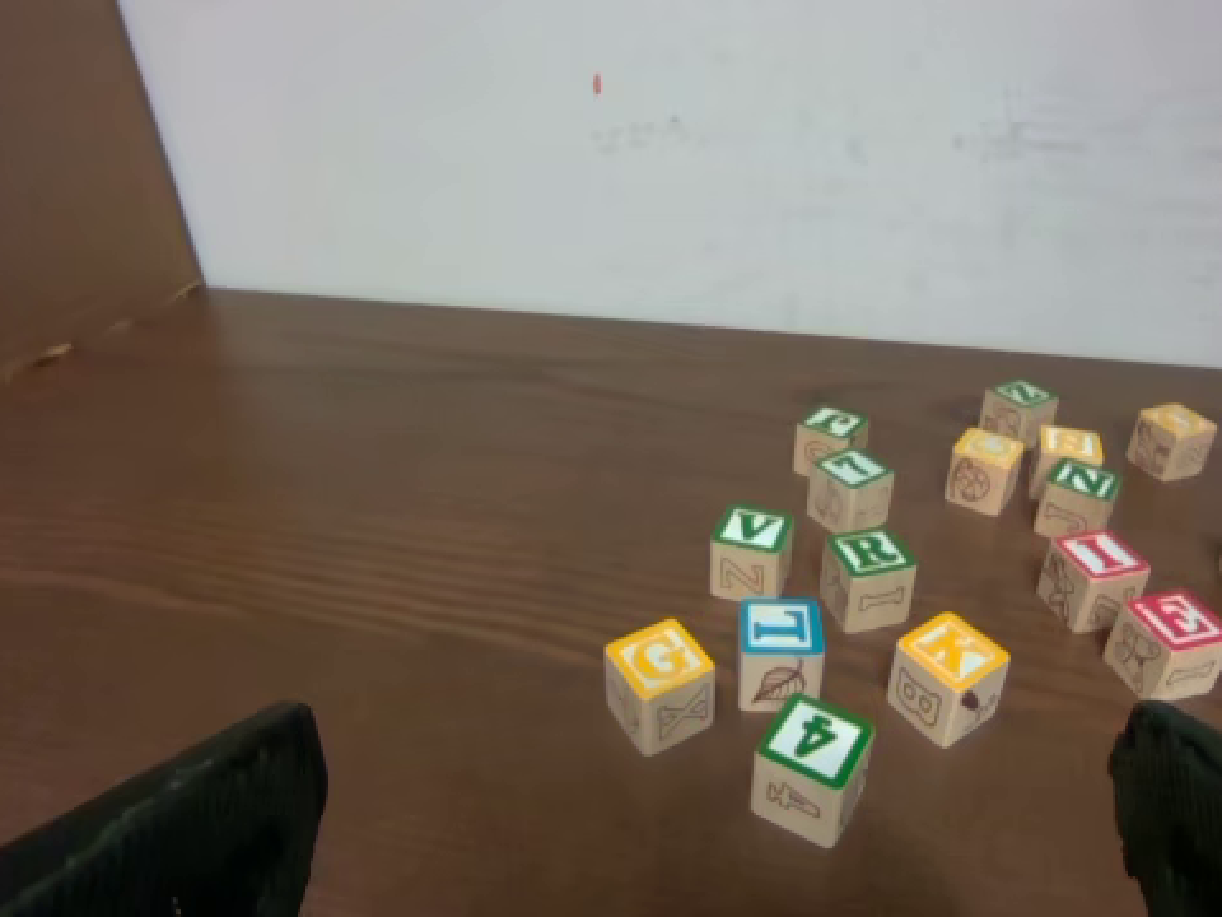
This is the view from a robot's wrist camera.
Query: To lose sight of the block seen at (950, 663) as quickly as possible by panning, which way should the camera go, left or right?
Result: Left.
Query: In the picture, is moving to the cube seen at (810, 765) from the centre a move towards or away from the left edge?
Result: Away from.
